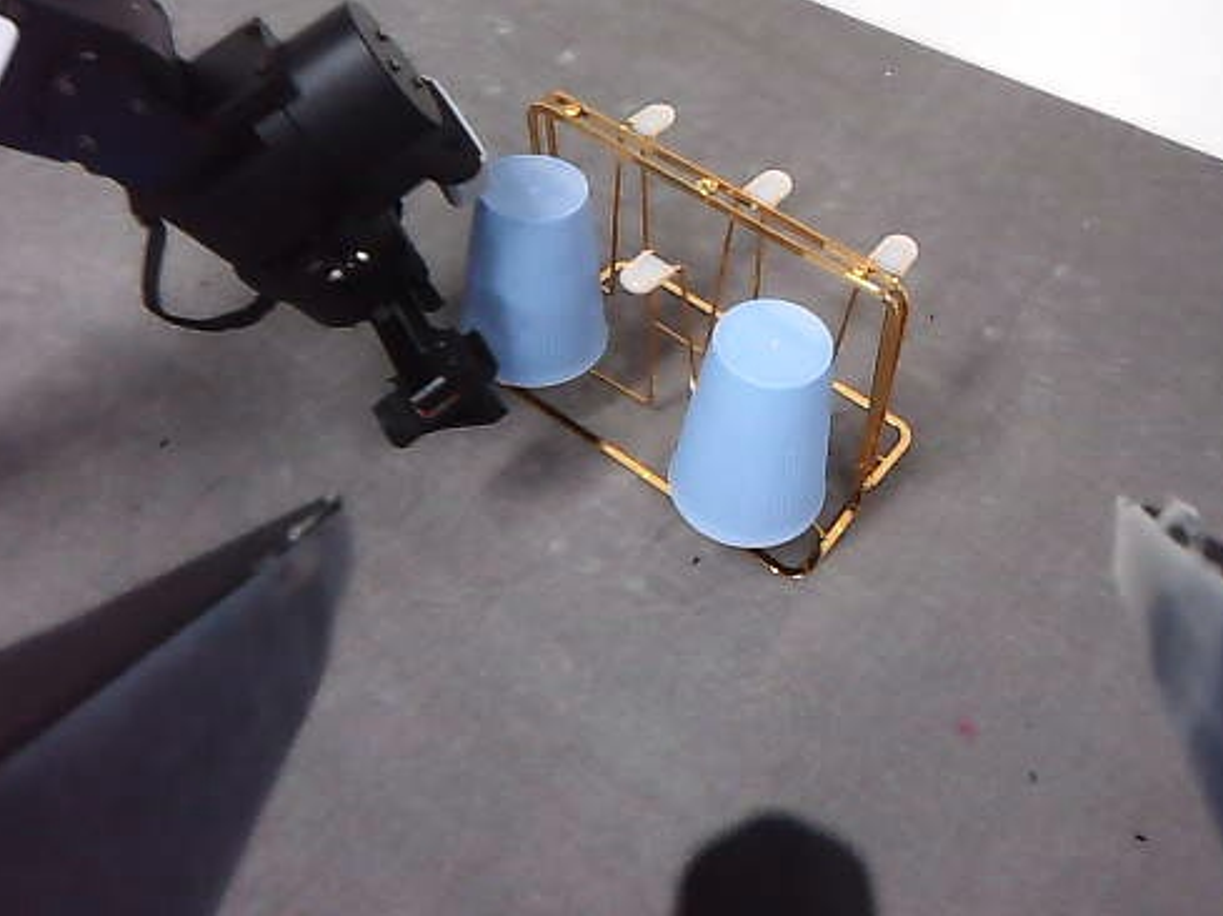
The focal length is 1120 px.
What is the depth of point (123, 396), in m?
0.637
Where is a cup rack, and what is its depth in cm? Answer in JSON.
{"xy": [654, 276], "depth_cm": 55.8}
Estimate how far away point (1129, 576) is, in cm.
13.5
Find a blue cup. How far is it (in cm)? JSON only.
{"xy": [749, 471], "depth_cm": 52.7}
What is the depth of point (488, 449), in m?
0.635
